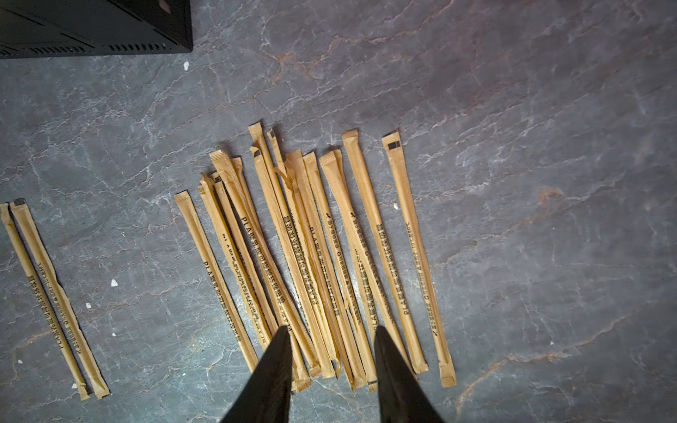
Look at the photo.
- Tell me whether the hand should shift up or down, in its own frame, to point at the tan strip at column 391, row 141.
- Move up.
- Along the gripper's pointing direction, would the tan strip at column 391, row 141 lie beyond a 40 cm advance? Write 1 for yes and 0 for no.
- 0
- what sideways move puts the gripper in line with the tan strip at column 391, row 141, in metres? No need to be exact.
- Around 0.05 m to the right.
